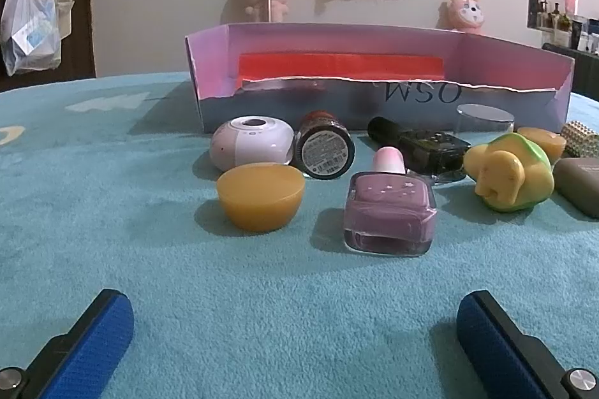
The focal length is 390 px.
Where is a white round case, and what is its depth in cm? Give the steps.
Location: (252, 151)
Opposite edges: (209, 146), (293, 136)
Size in the image = sqrt((293 - 209)^2 + (146 - 136)^2) = 85 px
Physical size: about 4.4 cm
Depth = focal length * physical size / size in the image = 390 * 4.4 / 85 = 20.2 cm
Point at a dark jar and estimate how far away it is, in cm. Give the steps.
Location: (325, 153)
Opposite edges: (296, 131), (351, 164)
Size in the image = sqrt((351 - 296)^2 + (164 - 131)^2) = 64 px
Physical size: about 3.3 cm
Depth = focal length * physical size / size in the image = 390 * 3.3 / 64 = 20.1 cm
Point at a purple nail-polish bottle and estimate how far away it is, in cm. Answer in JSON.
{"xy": [390, 211], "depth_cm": 13.9}
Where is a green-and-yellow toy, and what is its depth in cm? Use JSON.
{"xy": [510, 172], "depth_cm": 15.3}
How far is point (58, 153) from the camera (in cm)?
24.2
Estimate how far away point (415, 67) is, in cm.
45.6
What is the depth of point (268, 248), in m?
0.147
